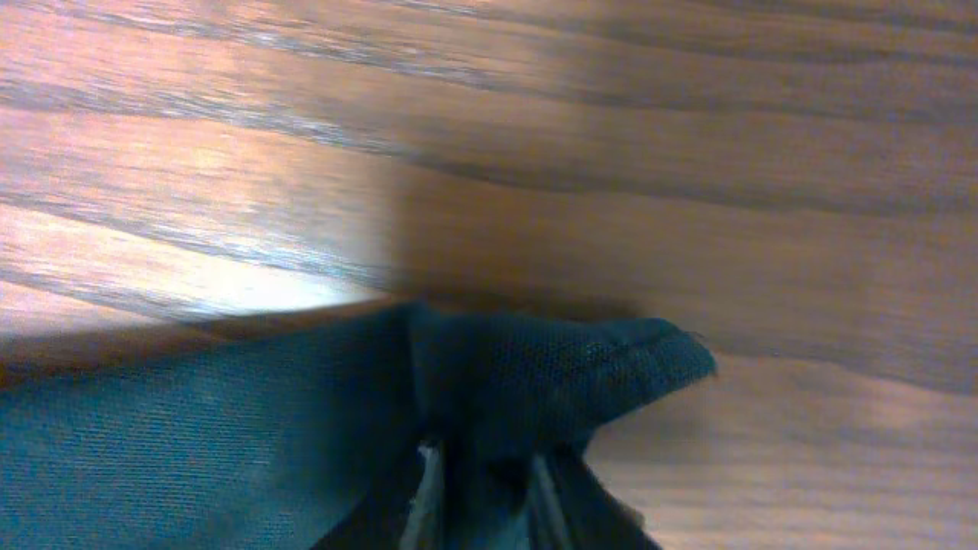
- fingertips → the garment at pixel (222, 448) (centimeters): 5.2
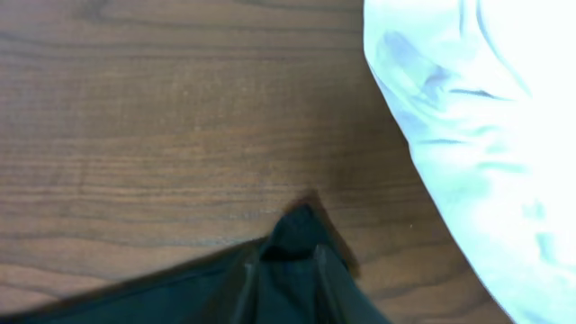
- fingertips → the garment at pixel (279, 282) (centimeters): 11.1
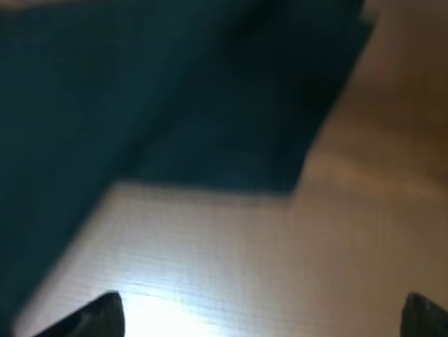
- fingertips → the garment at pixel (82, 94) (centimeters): 19.7
